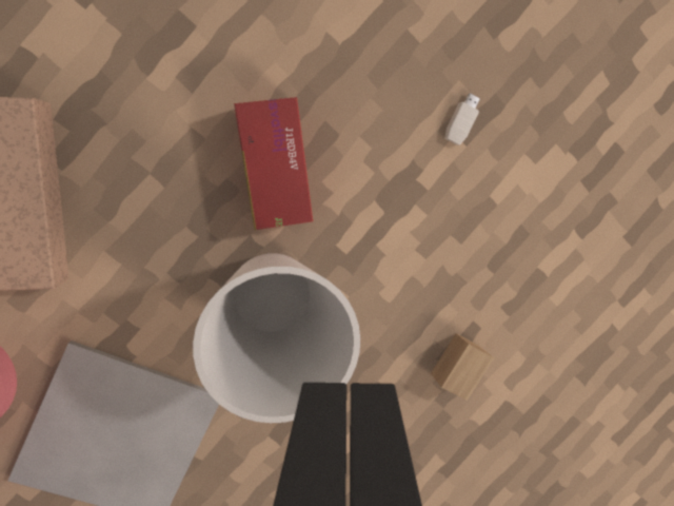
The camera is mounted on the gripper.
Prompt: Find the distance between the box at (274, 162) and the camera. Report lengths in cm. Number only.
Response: 24.3

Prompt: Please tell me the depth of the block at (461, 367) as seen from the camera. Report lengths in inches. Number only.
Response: 11.5

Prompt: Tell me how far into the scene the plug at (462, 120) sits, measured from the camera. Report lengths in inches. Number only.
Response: 10.8

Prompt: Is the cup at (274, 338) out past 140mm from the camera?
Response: Yes

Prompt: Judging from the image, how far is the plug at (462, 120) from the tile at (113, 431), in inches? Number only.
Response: 11.2

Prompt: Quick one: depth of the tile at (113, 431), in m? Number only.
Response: 0.277

